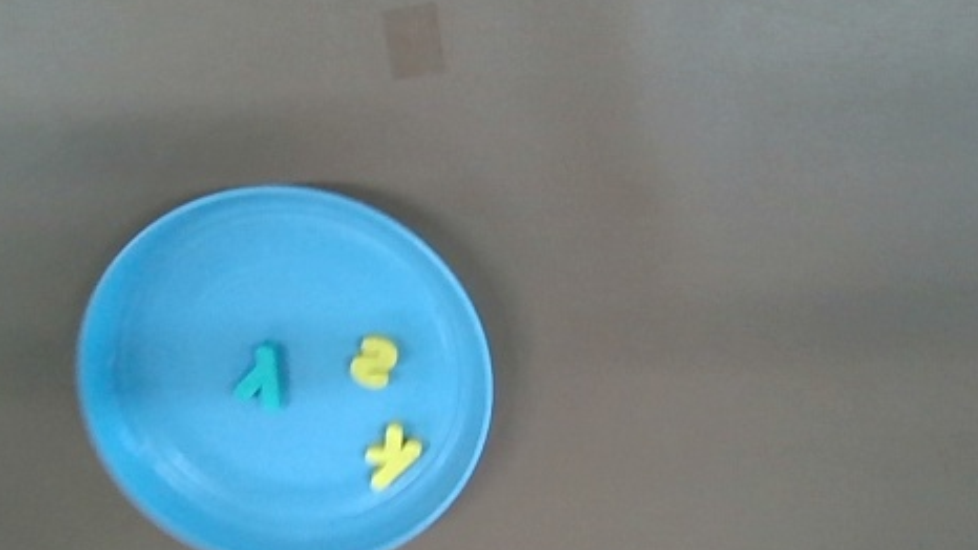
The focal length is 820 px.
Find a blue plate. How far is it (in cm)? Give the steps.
Position in the image: (250, 276)
Edge pixels: (78, 378), (492, 378)
Apparent span = 492 − 78 = 414 px
Physical span ≈ 19.7 cm
Depth = focal length × physical span ÷ apparent span = 820 × 19.7 ÷ 414 = 39.0 cm
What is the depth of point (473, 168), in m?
0.38
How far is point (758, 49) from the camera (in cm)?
35.5
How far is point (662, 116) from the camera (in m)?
0.37
